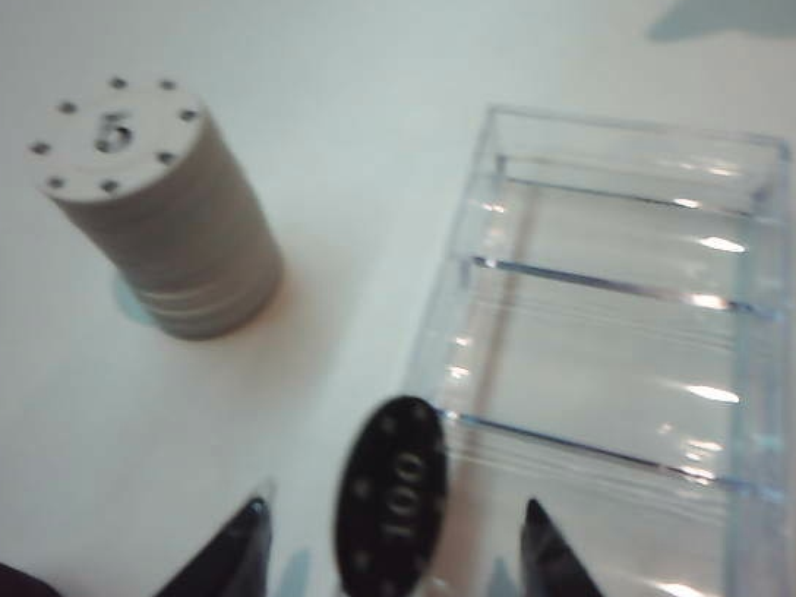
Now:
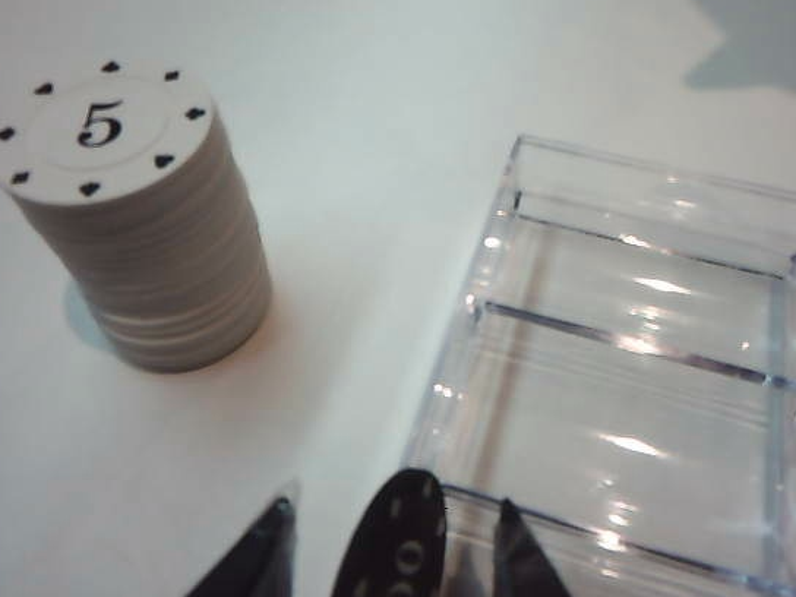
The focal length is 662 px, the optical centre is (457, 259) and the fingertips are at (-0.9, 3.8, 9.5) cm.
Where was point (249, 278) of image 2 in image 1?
[256, 254]
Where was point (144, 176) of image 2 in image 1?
[151, 172]
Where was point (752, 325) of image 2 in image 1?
[719, 260]
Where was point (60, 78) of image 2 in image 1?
[79, 98]
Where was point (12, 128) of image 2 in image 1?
[45, 143]
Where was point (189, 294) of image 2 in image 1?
[203, 271]
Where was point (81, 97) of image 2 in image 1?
[96, 111]
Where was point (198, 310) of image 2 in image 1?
[213, 285]
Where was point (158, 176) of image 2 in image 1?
[163, 171]
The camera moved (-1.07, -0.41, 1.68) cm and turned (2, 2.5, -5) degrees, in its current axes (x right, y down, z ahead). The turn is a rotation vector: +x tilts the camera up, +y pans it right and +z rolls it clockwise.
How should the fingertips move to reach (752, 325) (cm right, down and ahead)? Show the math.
Match in image 1: (719, 260)
Lens distortion: small
With the camera's turn undone = (719, 260) rotated by (-2, -2.5, 5) degrees = (684, 304)
Shift in x = 684 − 752 = -68 px
Pixels from centre = 684 − 457 = 227 px
Depth = (focal length × move right − pixels from centre × move ahead) ÷ shift = (662 × (-1.07) − 227 × 1.68) ÷ (-68) = (-708.34 − 381.36) ÷ (-68) = -1089.7 ÷ (-68) = 16.0 cm
Right of the camera = (x − centre x) × depth ÷ focal length = (752 − 457) × 16.0 ÷ 662 = 7.1 cm
Down from the camera = (y − centre y) × depth ÷ focal length = (325 − 259) × 16.0 ÷ 662 = 1.6 cm
From the fingertips = (right, down, depth) − fingertips = (7.1, 1.6, 16.0) − (-0.9, 3.8, 9.5) = (8.0, -2.2, 6.5) cm
Would the fingertips close on that exact spot? no
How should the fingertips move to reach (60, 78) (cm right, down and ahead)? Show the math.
Match in image 1: (79, 98)
Lens distortion: small
With the camera's turn undone = (79, 98) rotated by (-2, -2.5, 5) degrees = (58, 84)
Shift in y = 84 − 78 = 6 px, too small to triangulate
Depth by eye ≈ 12.5 cm
Right of the camera = (x − centre x) × depth ÷ focal length = (60 − 457) × 12.5 ÷ 662 = -7.5 cm
Down from the camera = (y − centre y) × depth ÷ focal length = (78 − 259) × 12.5 ÷ 662 = -3.4 cm
From the fingertips = (right, down, depth) − fingertips = (-7.5, -3.4, 12.5) − (-0.9, 3.8, 9.5) = (-6.6, -7.2, 3.0) cm
Would the fingertips close on that exact spot? no
